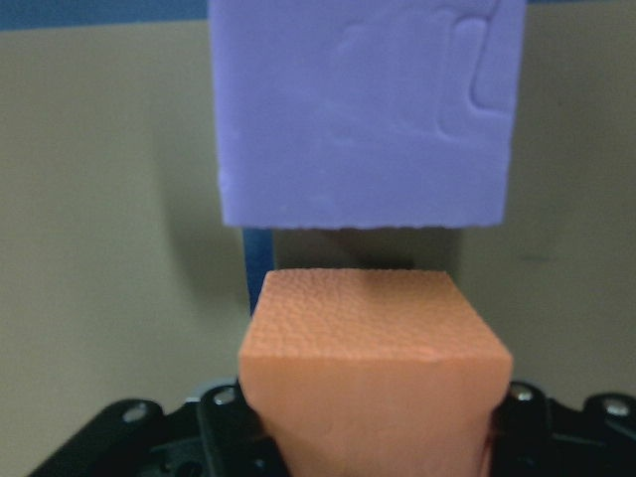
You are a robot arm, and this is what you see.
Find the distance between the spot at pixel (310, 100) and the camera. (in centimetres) 8.9 cm
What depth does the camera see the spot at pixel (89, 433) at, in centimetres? 9.5 cm
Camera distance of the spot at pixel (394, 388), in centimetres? 10.3 cm
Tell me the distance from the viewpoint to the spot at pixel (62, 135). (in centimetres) 15.2 cm
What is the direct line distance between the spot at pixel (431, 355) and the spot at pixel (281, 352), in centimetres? 3.3 cm
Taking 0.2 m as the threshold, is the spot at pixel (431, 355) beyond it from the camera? no
